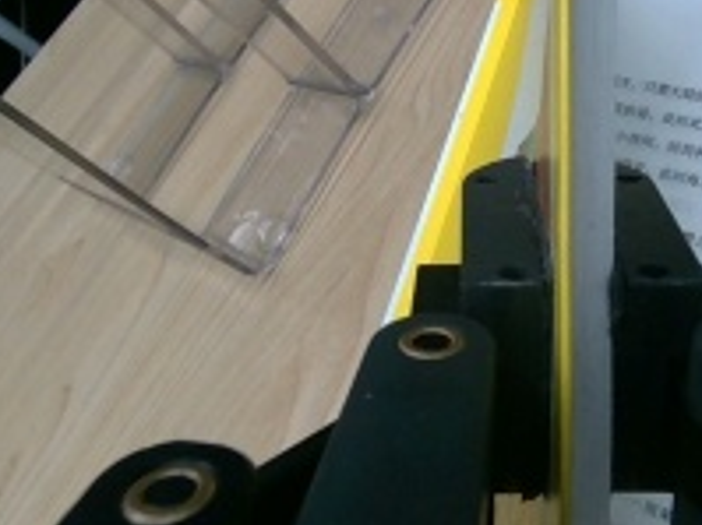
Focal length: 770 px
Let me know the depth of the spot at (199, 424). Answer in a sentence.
The depth at the spot at (199, 424) is 27.8 cm.
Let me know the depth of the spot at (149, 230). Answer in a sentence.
The depth at the spot at (149, 230) is 35.0 cm.
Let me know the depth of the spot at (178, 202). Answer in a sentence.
The depth at the spot at (178, 202) is 34.7 cm.
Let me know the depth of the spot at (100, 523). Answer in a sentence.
The depth at the spot at (100, 523) is 6.2 cm.
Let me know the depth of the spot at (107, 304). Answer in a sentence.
The depth at the spot at (107, 304) is 34.3 cm.
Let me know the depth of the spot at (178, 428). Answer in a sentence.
The depth at the spot at (178, 428) is 28.4 cm.
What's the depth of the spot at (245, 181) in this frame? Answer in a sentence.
Along the camera's viewing axis, the spot at (245, 181) is 32.1 cm out.
